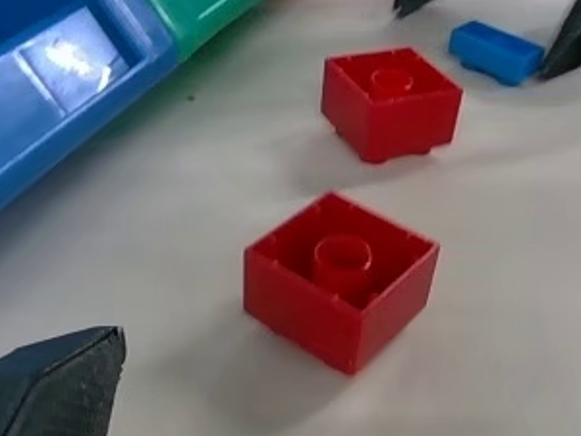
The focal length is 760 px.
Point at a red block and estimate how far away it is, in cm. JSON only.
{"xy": [340, 278], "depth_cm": 16.5}
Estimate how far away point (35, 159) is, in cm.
17.3
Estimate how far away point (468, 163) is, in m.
0.242
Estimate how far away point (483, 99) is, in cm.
27.1
